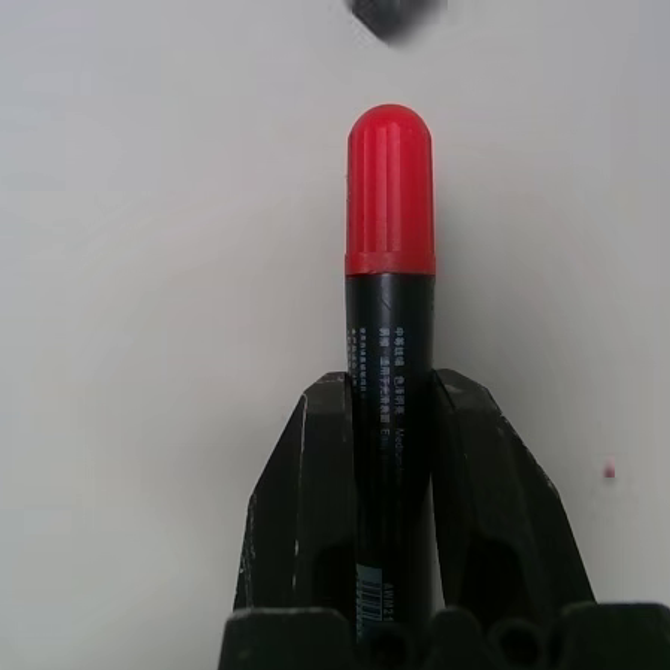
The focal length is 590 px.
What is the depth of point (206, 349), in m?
0.172
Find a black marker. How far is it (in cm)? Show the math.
Pixel: (390, 196)
Opposite edges: (349, 372), (430, 372)
Size in the image = 430 − 349 = 81 px
Actual size ≈ 1.6 cm
Distance from the camera = focal length × actual size ÷ size in the image = 590 × 1.6 ÷ 81 = 11.7 cm
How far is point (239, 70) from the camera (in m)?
0.164
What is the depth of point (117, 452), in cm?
17.1
